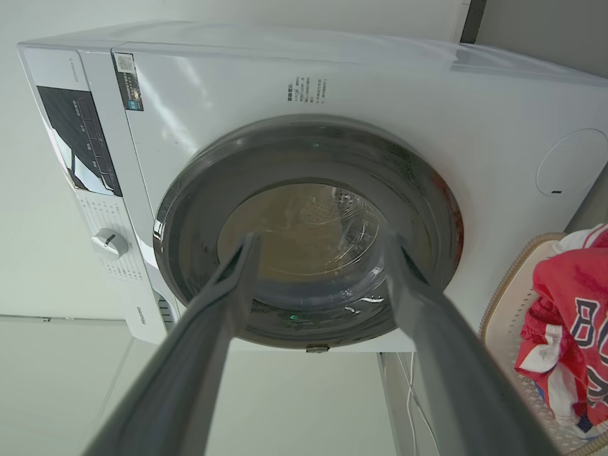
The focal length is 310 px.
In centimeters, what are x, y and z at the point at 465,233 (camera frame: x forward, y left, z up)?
(51.9, -27.4, -0.9)

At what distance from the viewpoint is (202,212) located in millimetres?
449

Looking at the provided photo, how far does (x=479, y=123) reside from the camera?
1.338 feet

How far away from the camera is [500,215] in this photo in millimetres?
499

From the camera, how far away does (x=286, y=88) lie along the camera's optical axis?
0.379 meters

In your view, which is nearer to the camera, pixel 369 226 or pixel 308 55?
pixel 308 55

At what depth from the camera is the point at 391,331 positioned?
0.676 m

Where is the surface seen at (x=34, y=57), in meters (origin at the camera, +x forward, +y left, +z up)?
(0.365, 0.319, 0.201)

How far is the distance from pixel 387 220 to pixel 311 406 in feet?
3.707

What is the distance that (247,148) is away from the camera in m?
0.377

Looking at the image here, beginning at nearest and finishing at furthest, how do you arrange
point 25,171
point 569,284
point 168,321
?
point 569,284, point 168,321, point 25,171

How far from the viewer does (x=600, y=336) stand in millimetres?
292

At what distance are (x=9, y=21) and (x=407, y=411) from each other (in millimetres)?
1889

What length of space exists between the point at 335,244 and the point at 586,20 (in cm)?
60.9

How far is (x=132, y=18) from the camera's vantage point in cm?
82.7

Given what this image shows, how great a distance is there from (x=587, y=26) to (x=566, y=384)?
616 mm

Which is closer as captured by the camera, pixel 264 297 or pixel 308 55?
pixel 308 55

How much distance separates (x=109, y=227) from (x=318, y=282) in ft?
1.269

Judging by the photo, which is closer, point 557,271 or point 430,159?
point 557,271

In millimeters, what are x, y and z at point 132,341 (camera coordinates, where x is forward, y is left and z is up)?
(1494, 812, -534)

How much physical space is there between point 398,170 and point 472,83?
14.1cm

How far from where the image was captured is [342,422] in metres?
1.269

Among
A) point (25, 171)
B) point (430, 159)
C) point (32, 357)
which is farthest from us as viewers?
point (32, 357)
